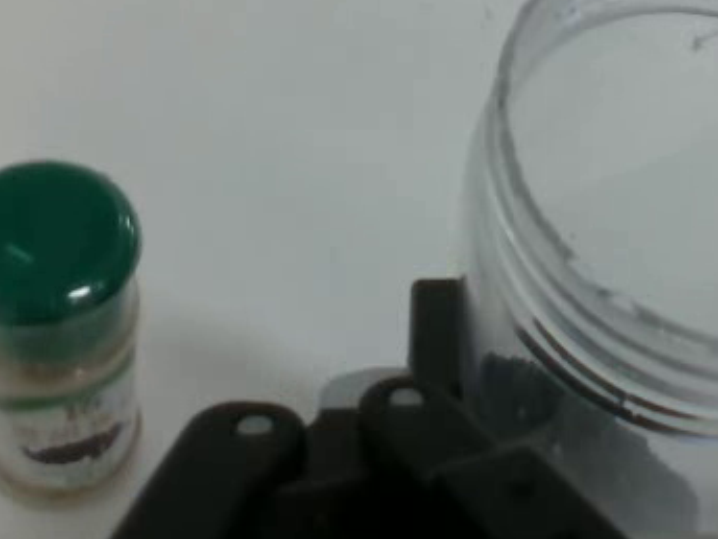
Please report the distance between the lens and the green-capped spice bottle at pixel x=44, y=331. ~250 millimeters
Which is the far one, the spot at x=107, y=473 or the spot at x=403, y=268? the spot at x=403, y=268
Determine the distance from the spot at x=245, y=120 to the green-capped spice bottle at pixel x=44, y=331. ~159 millimeters
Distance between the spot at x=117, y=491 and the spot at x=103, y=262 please ~101 millimeters
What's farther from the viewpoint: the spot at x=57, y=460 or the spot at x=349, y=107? the spot at x=349, y=107
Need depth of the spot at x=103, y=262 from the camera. ~252 millimeters
